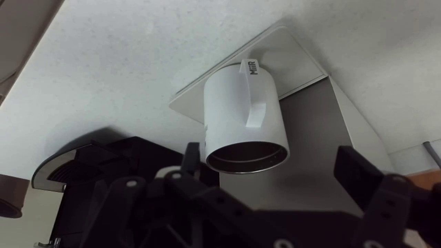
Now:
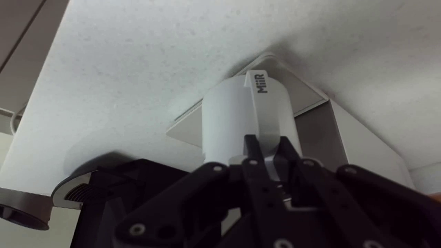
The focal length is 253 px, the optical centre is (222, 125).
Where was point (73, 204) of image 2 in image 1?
[56, 185]
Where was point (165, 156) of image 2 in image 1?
[159, 134]
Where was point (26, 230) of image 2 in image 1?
out of view
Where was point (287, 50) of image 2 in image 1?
[296, 23]
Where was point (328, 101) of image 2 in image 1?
[327, 77]
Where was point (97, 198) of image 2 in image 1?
[84, 177]
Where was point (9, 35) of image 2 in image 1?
out of view
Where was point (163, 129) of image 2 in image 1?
[162, 103]
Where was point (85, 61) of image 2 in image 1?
[95, 22]
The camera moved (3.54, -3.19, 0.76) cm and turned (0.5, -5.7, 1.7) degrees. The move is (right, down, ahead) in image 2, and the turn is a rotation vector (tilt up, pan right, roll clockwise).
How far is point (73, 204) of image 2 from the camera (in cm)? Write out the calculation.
Same point in image 1: (56, 185)
Lens distortion: small
Corrected for the turn = (56, 185) rotated by (-0.5, 5.7, -1.7) degrees = (91, 188)
Disparity in x = 91 - 73 = 18 px
Pixels from centre = 91 - 222 = -131 px
Depth = (focal length * move right - pixels from centre * move ahead) / disparity = (253 * 3.54 - (-131) * 0.76) / 18 = (895.62 - (-99.56)) / 18 = 995.18 / 18 = 55.3 cm
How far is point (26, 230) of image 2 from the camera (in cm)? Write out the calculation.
Same point in image 1: out of view, so can't triangulate
Depth: about 91.8 cm
